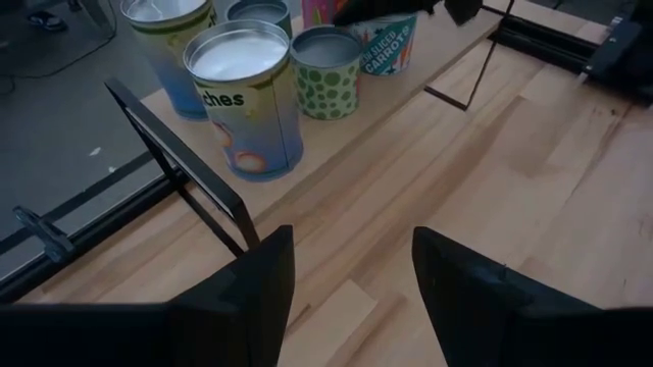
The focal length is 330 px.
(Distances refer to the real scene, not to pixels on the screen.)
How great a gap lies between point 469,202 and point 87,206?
1656 millimetres

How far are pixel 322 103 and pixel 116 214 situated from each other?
311mm

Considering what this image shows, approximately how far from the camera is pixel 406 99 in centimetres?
32.5

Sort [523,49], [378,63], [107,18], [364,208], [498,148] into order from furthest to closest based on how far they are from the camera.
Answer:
1. [107,18]
2. [523,49]
3. [498,148]
4. [364,208]
5. [378,63]

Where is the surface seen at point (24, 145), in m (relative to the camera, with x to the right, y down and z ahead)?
(-1.596, -0.220, 1.719)

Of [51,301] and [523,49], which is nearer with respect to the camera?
[51,301]

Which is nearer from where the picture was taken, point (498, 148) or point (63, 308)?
point (63, 308)

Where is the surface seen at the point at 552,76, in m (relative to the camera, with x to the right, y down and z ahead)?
(0.387, -0.190, 0.565)

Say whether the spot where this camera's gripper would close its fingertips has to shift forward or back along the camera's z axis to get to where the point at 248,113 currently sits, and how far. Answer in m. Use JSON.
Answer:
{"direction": "forward", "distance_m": 0.102}

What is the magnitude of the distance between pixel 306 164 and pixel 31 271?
0.356m

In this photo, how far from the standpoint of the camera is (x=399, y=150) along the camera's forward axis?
47.9 cm

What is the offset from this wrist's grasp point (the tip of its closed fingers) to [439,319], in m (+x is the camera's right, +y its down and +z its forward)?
(0.019, 0.016, -0.022)

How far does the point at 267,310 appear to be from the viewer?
7.1 centimetres

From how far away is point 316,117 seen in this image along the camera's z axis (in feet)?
0.994

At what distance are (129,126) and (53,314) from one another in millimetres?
2066

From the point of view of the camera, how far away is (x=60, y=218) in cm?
144.6

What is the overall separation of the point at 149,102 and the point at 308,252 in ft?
0.762

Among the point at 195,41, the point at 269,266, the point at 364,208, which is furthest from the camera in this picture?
the point at 364,208

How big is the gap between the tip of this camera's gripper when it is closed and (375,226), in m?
0.305

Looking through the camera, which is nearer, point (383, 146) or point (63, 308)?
point (63, 308)

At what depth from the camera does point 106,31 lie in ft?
7.661

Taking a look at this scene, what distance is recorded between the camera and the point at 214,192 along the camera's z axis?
0.737ft

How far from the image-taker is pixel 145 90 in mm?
1954

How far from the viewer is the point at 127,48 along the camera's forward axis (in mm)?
2221

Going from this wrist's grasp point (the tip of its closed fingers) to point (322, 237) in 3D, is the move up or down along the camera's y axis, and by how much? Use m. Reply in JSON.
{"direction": "down", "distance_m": 0.042}

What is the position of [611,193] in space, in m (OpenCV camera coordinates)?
(0.370, 0.008, 0.427)

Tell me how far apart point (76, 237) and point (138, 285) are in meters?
0.103
